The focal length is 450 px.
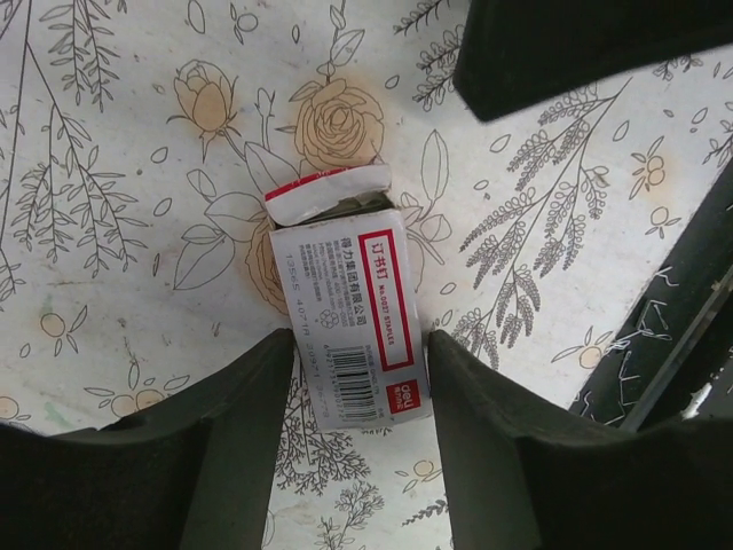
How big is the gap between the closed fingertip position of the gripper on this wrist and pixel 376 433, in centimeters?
4.0

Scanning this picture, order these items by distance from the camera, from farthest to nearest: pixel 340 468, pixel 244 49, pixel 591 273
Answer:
1. pixel 340 468
2. pixel 591 273
3. pixel 244 49

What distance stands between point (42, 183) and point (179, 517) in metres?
0.118

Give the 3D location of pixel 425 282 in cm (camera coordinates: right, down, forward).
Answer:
(1.8, 0.0, 14.6)

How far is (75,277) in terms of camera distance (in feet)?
0.467

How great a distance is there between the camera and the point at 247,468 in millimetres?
94

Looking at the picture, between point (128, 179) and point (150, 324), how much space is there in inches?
1.87

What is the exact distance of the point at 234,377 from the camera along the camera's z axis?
0.099m

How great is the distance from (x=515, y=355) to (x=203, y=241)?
0.365ft

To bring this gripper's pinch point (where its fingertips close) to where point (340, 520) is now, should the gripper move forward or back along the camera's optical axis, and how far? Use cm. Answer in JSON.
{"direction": "forward", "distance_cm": 2.5}

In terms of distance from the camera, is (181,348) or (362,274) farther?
(181,348)

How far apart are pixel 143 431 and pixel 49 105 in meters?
0.111

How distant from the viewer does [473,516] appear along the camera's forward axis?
84mm

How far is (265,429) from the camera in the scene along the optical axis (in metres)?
0.109

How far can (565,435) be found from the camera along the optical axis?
0.211 feet

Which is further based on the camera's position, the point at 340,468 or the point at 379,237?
the point at 340,468

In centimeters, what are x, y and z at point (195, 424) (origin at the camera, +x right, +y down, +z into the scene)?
(-2.9, 2.4, 7.3)

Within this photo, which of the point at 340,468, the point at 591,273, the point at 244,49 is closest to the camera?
the point at 244,49

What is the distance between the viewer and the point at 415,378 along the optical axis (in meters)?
0.140

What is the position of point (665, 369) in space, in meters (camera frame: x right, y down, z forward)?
(0.119, 0.036, 0.177)

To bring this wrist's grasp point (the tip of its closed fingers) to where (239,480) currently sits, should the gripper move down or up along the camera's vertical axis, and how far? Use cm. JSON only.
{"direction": "down", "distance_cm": 2.1}

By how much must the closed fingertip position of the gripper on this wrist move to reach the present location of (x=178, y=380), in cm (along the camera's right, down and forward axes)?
(-6.3, 1.6, 0.5)

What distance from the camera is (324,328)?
134 mm

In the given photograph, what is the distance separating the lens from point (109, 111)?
0.419 feet

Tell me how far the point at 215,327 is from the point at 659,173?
15.0cm

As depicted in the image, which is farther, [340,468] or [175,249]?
[340,468]

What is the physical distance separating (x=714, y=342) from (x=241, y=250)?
0.563ft
